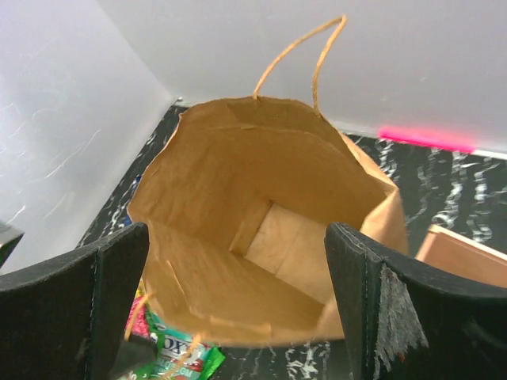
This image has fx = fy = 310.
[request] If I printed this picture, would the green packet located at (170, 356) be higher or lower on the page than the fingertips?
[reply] lower
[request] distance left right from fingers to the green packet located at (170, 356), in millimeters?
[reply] left by 126
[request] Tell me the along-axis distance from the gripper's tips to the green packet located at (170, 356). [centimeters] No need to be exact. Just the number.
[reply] 3
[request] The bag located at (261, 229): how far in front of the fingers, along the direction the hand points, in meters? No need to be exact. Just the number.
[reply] 0.23
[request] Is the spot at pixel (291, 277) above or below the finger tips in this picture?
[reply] below
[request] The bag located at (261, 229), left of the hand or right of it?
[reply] right
